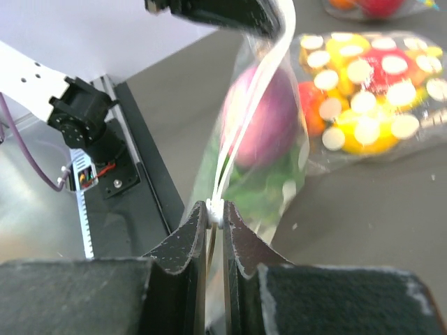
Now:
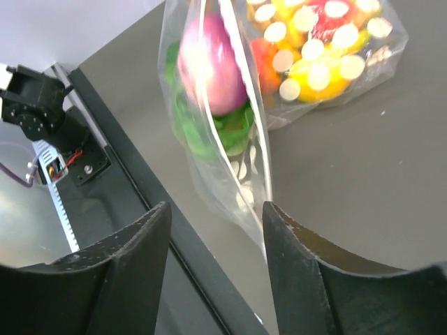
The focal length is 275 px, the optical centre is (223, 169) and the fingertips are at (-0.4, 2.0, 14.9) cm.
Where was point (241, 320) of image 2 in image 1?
out of view
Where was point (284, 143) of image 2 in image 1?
[319, 192]
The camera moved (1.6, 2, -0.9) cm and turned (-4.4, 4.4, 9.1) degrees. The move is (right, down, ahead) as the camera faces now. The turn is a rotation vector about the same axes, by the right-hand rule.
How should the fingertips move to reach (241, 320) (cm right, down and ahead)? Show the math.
Match in image 1: out of view, so can't triangulate
Estimated depth ≈ 31.0 cm
Right of the camera ≈ 2.0 cm
Down from the camera ≈ 17.2 cm
From the fingertips = (right, down, depth) - fingertips = (2.0, 17.2, 31.0) - (-0.4, 2.0, 14.9) = (2.4, 15.2, 16.1) cm
Between the fingers? no
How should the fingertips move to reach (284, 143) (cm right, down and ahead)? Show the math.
Match in image 1: (319, 192)
Lens distortion: small
Without the rotation = (319, 192) rotated by (4.4, -4.4, -9.1) degrees = (297, 157)
Shift in y = 157 - 143 = 14 px
Pixels from centre = 157 - 169 = -12 px
Depth = (focal length · move down - pixels from centre · move ahead) / shift = (275 · 2 - (-12) · (-0.9)) / 14 = (550 - 10.8) / 14 = 539.2 / 14 = 38.5 cm
Right of the camera = (x - centre x) · depth / focal length = (284 - 223) · 38.5 / 275 = 8.5 cm
Down from the camera = (y - centre y) · depth / focal length = (143 - 169) · 38.5 / 275 = -3.6 cm
From the fingertips = (right, down, depth) - fingertips = (8.5, -3.6, 38.5) - (-0.4, 2.0, 14.9) = (8.9, -5.6, 23.6) cm
Between the fingers? no
